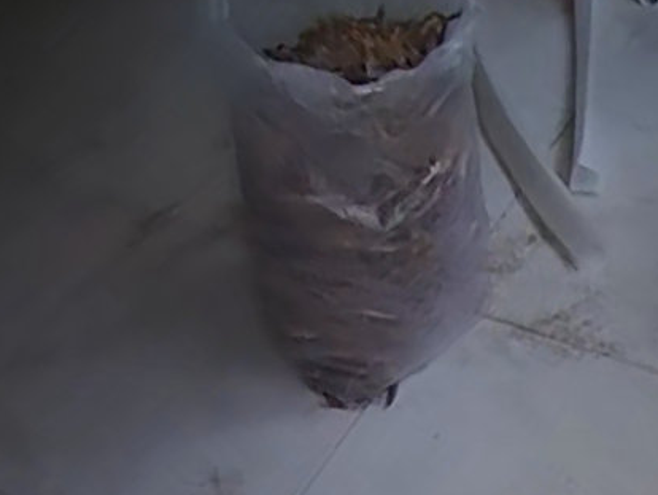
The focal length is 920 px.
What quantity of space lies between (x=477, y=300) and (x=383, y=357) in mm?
305

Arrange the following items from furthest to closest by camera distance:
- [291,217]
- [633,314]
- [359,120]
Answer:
[633,314] → [291,217] → [359,120]

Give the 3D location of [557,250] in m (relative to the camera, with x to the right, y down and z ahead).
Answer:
(0.499, 0.007, 1.972)

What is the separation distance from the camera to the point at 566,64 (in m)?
2.498

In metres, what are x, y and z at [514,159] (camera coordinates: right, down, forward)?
(0.451, -0.213, 2.201)

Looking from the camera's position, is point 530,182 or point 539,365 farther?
point 530,182

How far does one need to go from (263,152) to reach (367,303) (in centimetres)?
33.1

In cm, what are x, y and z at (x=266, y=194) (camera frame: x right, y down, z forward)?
(-11.0, -9.4, 165.5)

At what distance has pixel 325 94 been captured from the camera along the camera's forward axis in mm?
1424

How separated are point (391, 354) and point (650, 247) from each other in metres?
0.667

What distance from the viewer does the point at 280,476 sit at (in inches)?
66.17

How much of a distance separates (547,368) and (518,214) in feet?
1.488

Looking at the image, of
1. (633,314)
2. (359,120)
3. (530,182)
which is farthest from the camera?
(530,182)

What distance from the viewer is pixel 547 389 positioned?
5.717 ft

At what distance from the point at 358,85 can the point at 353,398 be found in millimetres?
618

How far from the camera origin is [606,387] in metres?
1.708

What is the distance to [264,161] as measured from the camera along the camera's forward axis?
159.1cm

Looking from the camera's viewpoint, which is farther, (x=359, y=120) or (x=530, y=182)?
(x=530, y=182)

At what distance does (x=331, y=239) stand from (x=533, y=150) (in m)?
0.802

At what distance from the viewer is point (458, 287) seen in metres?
1.791

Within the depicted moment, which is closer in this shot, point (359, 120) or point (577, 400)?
point (359, 120)

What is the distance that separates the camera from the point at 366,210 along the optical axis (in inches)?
60.34

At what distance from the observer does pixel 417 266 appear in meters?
1.582
